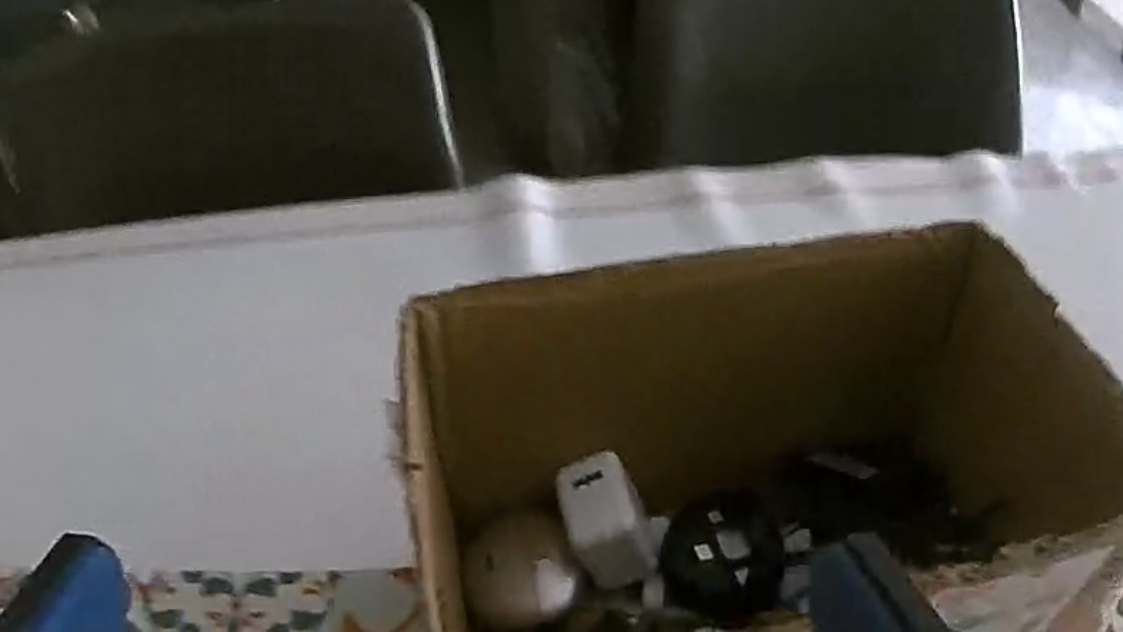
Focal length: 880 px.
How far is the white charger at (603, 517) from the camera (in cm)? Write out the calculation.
Physical span ≈ 5.7 cm
Edge pixels: (577, 462), (635, 585)
Span in pixels = √((635 - 577)² + (585 - 462)²) = 136 px
Depth = focal length · physical span / span in pixels = 880 · 5.7 / 136 = 36.9 cm
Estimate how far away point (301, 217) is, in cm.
62.1
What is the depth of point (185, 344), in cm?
53.3
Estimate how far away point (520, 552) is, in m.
0.356
